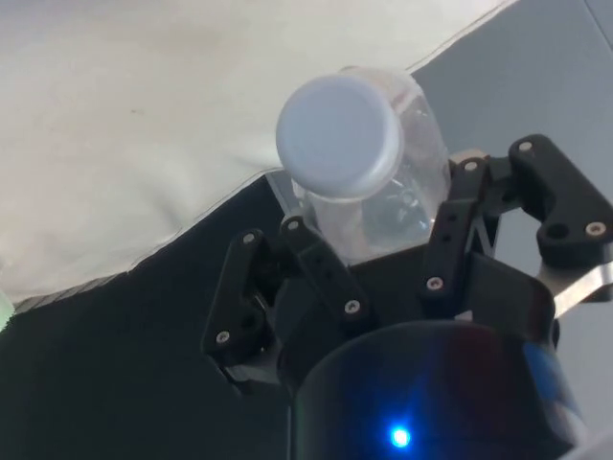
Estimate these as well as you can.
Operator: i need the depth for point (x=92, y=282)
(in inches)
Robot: 36.4 in
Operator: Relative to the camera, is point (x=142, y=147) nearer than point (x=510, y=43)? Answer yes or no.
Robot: yes
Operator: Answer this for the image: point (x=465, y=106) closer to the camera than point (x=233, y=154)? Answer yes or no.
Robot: no
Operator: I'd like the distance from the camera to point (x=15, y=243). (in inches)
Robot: 21.4 in
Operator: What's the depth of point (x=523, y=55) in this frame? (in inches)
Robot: 47.7 in
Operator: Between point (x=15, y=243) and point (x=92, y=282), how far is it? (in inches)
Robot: 15.4 in
